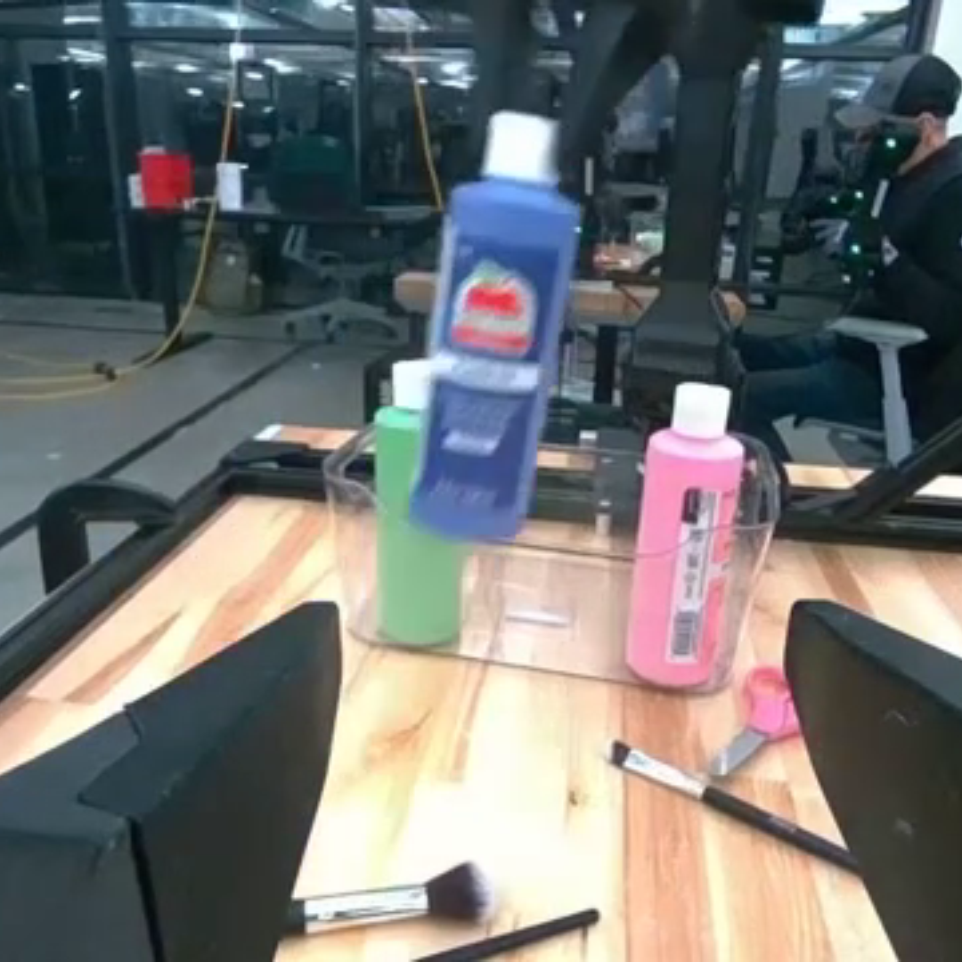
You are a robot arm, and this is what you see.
> Left or right: where is the blue bottle @ (495, 338) relative to the jaws?
left
> How far is the blue bottle @ (495, 338) beyond where the jaws currently end, along the gripper axis? [cm] Just the number.
23.8
